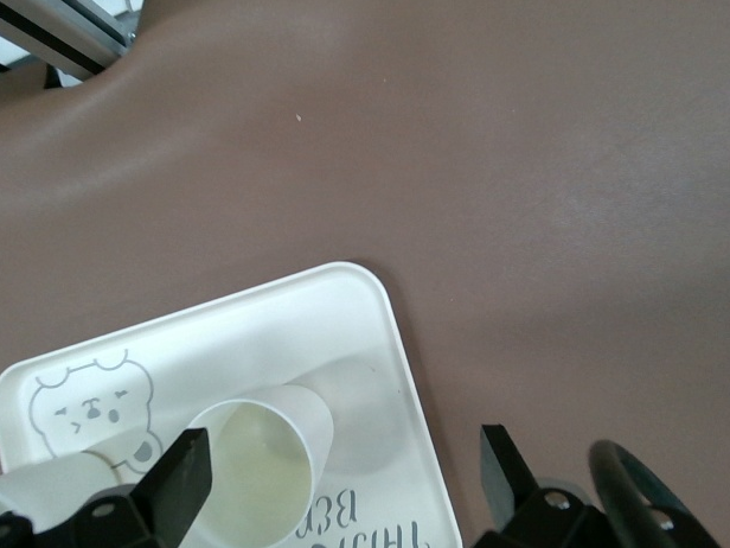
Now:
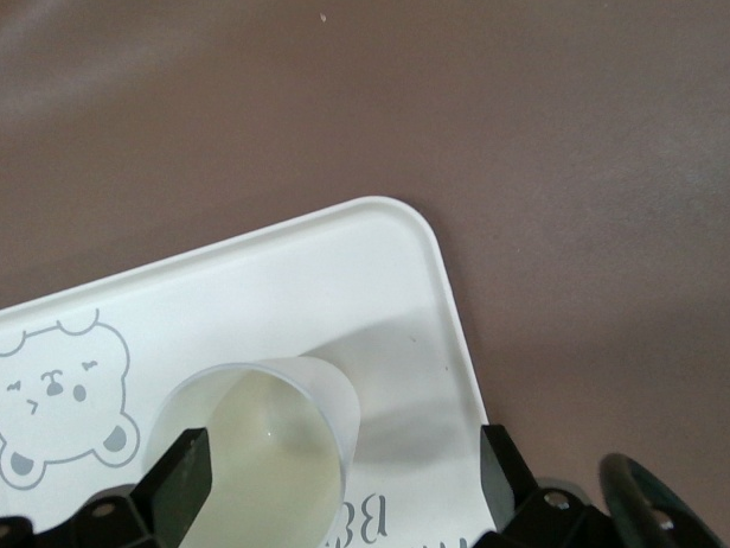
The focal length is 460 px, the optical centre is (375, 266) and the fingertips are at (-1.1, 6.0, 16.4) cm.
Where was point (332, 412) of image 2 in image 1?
[308, 428]
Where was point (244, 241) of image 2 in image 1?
[238, 297]
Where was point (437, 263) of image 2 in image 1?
[388, 313]
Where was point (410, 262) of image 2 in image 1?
[368, 311]
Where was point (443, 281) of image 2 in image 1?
[393, 327]
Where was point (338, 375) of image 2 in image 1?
[314, 398]
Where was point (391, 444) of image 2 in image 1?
[358, 450]
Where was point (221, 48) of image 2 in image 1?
[220, 142]
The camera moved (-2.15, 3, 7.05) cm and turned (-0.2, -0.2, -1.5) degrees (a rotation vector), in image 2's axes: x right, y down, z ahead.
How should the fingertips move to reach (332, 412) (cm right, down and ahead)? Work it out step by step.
Same point in image 1: (308, 428)
Lens distortion: small
With the camera's turn undone = (308, 428) rotated by (0.2, 0.2, 1.5) degrees = (306, 424)
Parallax in x = 306 - 332 = -26 px
Pixels from centre = 306 - 375 = -69 px
Depth = (focal length × move right - pixels from centre × move ahead) / parallax = (460 × (-2.15) - (-69) × 7.05) / (-26) = (-989 - (-486.45)) / (-26) = -502.55 / (-26) = 19.3 cm
Right of the camera = (x - centre x) × depth / focal length = (332 - 375) × 19.3 / 460 = -1.8 cm
Down from the camera = (y - centre y) × depth / focal length = (412 - 266) × 19.3 / 460 = 6.1 cm
From the fingertips = (right, down, depth) - fingertips = (-1.8, 6.1, 19.3) - (-1.1, 6.0, 16.4) = (-0.7, 0.1, 2.9) cm
Between the fingers? no
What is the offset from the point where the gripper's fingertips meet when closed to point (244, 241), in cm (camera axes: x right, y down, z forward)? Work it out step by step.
Same point in image 1: (238, 297)
Lens distortion: small
With the camera's turn undone = (238, 297) rotated by (0.2, 0.2, 1.5) degrees = (239, 292)
Parallax in y = 292 - 241 = 51 px
Pixels from centre = 292 - 266 = 26 px
Depth = (focal length × move down - pixels from centre × move ahead) / parallax = (460 × 3 - 26 × 7.05) / 51 = (1380 - 183.3) / 51 = 1196.7 / 51 = 23.5 cm
Right of the camera = (x - centre x) × depth / focal length = (244 - 375) × 23.5 / 460 = -6.7 cm
Down from the camera = (y - centre y) × depth / focal length = (241 - 266) × 23.5 / 460 = -1.3 cm
From the fingertips = (right, down, depth) - fingertips = (-6.7, -1.3, 23.5) - (-1.1, 6.0, 16.4) = (-5.6, -7.3, 7.1) cm
Between the fingers? no
